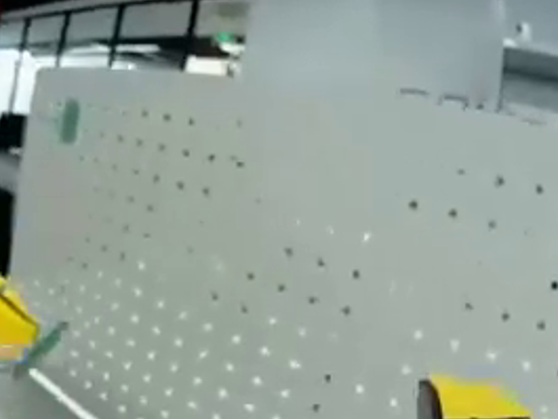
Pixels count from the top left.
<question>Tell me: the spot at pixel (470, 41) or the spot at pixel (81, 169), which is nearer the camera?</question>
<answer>spot at pixel (81, 169)</answer>
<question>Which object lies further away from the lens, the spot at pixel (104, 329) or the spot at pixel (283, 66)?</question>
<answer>spot at pixel (283, 66)</answer>
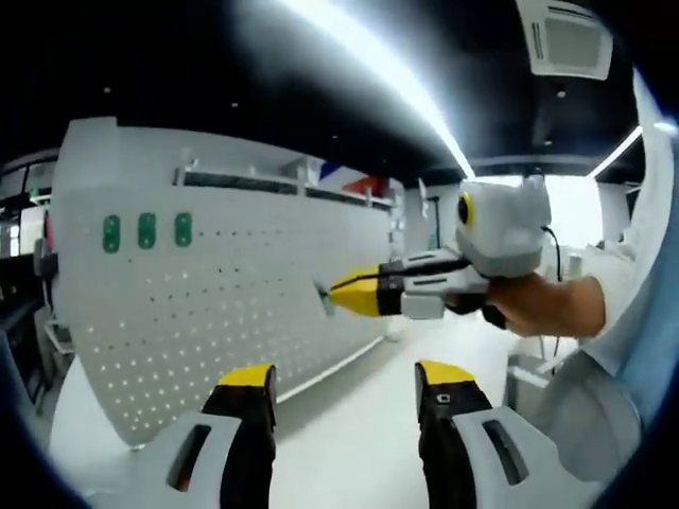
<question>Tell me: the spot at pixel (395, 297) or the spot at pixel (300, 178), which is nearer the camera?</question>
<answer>spot at pixel (395, 297)</answer>
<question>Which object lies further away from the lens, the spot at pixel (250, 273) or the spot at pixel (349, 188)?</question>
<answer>spot at pixel (349, 188)</answer>
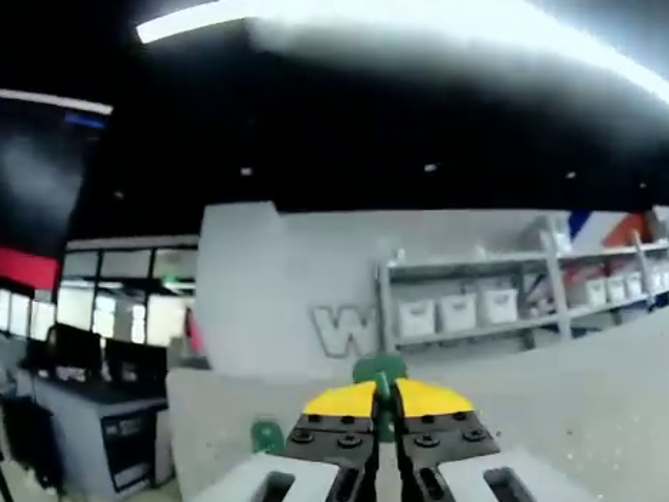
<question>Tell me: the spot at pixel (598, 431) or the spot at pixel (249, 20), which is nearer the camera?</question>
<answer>spot at pixel (598, 431)</answer>
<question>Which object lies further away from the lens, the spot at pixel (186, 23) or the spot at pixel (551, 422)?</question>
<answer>spot at pixel (186, 23)</answer>
